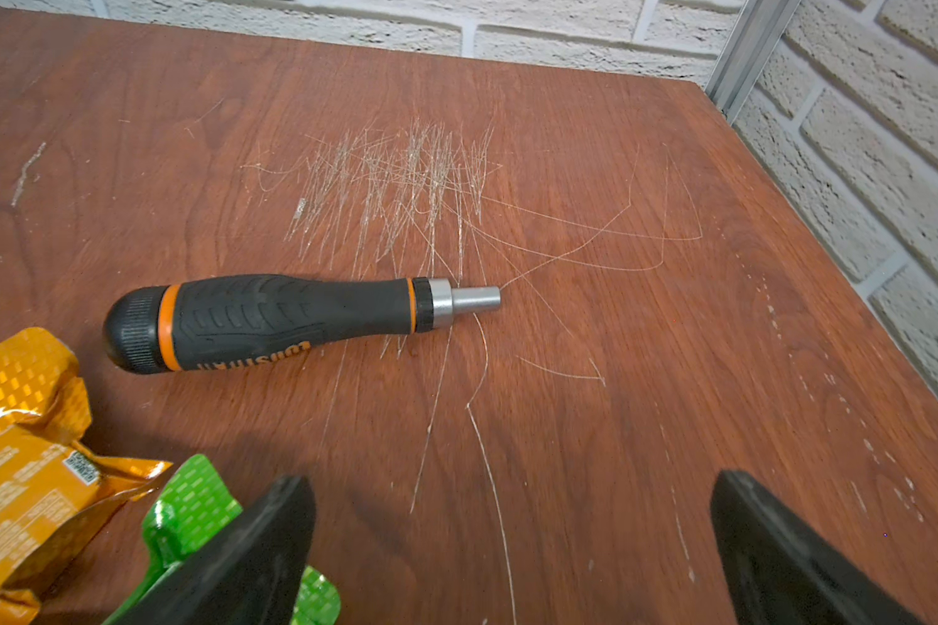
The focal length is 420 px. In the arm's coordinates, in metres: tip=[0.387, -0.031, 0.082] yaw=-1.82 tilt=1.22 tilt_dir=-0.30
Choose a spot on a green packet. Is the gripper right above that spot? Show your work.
Green packet: pixel (194, 509)
Where the gripper would land: (491, 566)
Error right in the picture ≈ -0.091 m
Error up in the picture ≈ 0.007 m
Picture right, in the arm's axes = (cos(yaw), sin(yaw)) = (cos(-1.82), sin(-1.82)) = (-0.247, -0.969)
Picture up, in the arm's axes = (-sin(yaw), cos(yaw)) = (0.969, -0.247)
Move = error right × picture right + error up × picture up = -0.091 × (-0.247, -0.969) + 0.007 × (0.969, -0.247) = (0.029, 0.086) m
Target = tip + move = (0.387, -0.031) + (0.029, 0.086) = (0.416, 0.055) m
Length of the move = √(0.029² + 0.086²) = 0.091 m
Lined up (within 0.02 m)? 0.091 ≥ 0.02, so no
